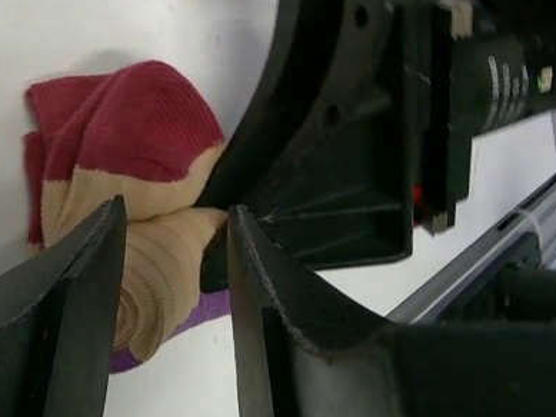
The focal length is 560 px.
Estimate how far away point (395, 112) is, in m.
0.183
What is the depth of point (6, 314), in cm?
7.5
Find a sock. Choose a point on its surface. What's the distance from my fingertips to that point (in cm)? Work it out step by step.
Where the fingertips would meet: at (175, 215), depth ≈ 14.9 cm
Sock: at (132, 132), depth ≈ 20.4 cm
Forward = object depth - fingertip depth = 20.4 - 14.9 = 5.5 cm
Right of the fingertips ≈ -1.8 cm
Down from the fingertips ≈ -2.4 cm
Straight-line distance = √(forward² + right² + down²) = √(5.5² + (-1.8)² + (-2.4)²) = 6.3 cm
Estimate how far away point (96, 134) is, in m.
0.195
